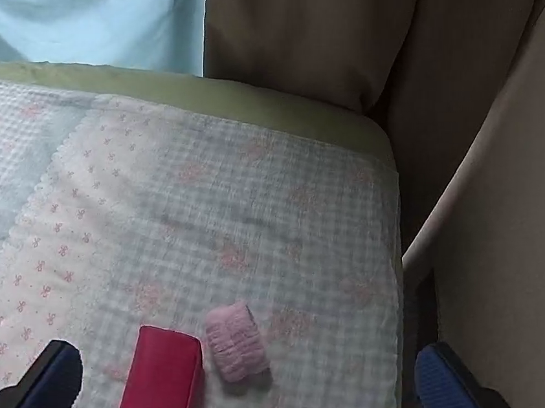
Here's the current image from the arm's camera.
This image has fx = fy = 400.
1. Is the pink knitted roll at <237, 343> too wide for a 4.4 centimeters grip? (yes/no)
Yes.
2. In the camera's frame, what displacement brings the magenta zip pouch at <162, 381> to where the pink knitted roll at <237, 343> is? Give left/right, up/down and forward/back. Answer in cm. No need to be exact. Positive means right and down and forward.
[7, -4, 2]
